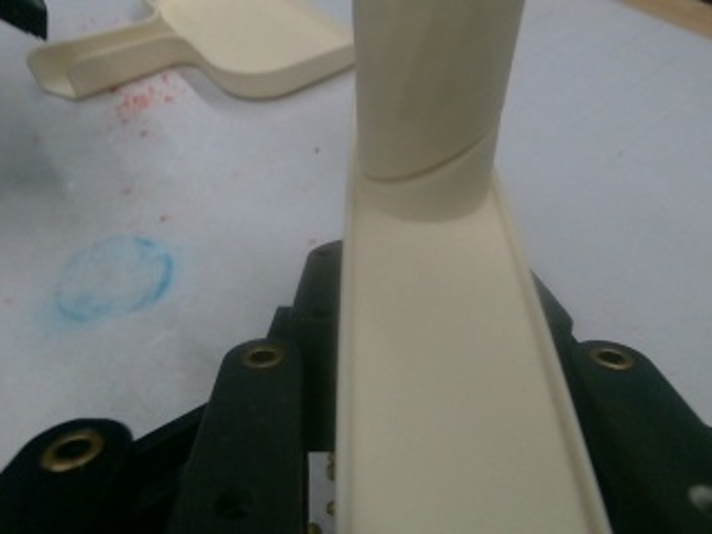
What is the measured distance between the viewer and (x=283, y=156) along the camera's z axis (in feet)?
0.839

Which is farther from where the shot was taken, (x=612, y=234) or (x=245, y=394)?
(x=612, y=234)

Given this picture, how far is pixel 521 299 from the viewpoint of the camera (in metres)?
0.081

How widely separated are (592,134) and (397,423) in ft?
0.822

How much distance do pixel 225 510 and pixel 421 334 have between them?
0.039 metres

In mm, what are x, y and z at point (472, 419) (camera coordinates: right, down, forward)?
(17, 21, 68)

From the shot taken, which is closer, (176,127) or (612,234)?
(612,234)

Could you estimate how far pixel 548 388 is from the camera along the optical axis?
0.228 ft

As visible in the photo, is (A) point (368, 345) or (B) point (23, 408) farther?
(B) point (23, 408)

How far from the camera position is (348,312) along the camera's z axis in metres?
0.082

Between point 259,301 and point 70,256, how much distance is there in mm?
91

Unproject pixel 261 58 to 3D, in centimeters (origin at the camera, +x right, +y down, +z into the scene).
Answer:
(-6.1, -13.4, 31.3)

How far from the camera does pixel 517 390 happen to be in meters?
0.070

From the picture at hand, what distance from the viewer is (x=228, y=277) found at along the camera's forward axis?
0.209m

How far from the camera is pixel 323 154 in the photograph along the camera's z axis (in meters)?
0.257

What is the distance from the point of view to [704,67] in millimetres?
301

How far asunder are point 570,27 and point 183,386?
340 millimetres

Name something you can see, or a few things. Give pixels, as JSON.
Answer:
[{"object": "ring", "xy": [114, 277]}]
